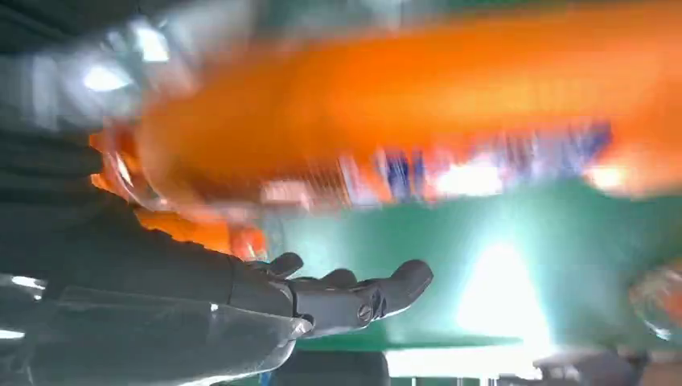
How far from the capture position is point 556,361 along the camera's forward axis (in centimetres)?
93.0

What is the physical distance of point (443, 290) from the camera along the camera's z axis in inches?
17.48

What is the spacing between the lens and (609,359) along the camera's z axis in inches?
31.93

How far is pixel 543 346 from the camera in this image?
0.75m

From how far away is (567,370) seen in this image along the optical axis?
39.39 inches

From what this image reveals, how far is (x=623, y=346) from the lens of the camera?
28.41 inches

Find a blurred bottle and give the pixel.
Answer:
[418,104]
